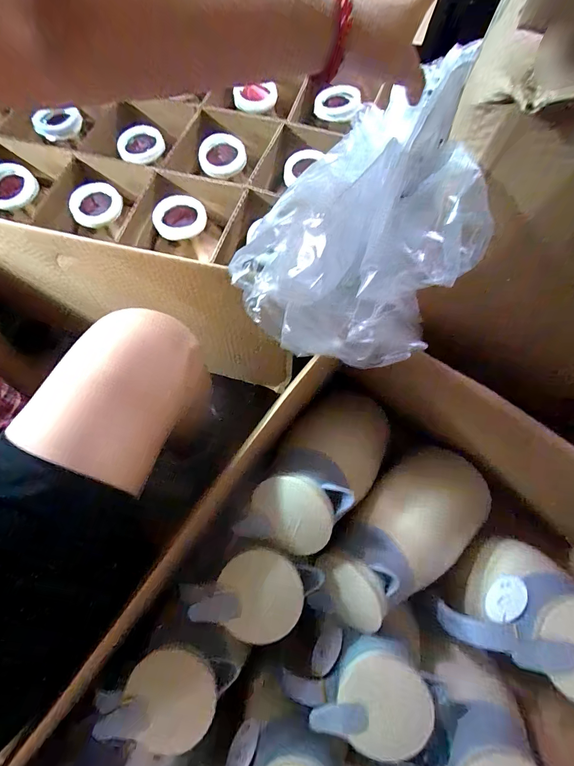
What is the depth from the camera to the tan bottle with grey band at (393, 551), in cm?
42.5
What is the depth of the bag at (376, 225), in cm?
30.0
